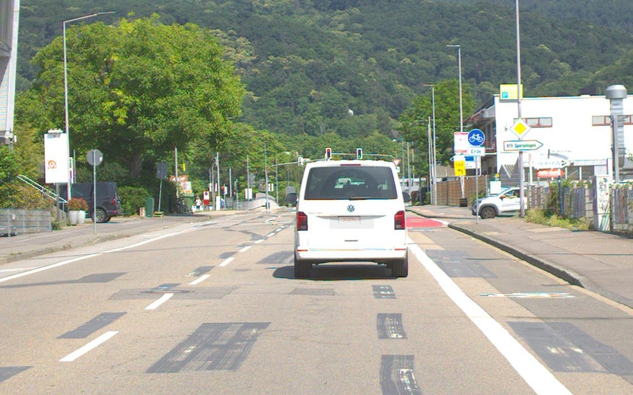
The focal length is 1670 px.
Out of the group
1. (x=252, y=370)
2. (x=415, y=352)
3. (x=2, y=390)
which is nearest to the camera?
(x=2, y=390)

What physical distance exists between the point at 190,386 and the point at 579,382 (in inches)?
120

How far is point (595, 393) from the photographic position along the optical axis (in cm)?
1232

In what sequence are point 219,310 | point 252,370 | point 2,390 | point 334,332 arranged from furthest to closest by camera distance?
point 219,310
point 334,332
point 252,370
point 2,390

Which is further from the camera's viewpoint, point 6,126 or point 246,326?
point 6,126

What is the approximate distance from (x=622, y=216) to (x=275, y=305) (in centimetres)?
2286

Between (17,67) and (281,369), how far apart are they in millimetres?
65714

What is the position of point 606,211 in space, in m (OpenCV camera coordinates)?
(8.07, 0.39, 46.45)

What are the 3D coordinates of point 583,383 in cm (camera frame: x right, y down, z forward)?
(207, 143, 1290)

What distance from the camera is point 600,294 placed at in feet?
76.4

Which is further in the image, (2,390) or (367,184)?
(367,184)

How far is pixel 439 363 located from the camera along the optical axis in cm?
1426

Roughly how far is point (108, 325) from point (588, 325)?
5.22 metres

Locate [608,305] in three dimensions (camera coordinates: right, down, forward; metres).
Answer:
(3.71, 1.36, 21.22)

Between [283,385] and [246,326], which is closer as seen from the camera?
[283,385]

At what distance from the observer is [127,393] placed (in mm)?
12264

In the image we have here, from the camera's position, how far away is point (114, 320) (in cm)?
1900

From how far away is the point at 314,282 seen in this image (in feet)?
85.1

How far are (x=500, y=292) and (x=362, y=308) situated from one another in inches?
153

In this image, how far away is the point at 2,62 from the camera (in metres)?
73.0

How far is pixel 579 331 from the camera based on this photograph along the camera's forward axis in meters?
17.4

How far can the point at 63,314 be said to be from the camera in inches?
789

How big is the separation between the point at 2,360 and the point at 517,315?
6.89 metres
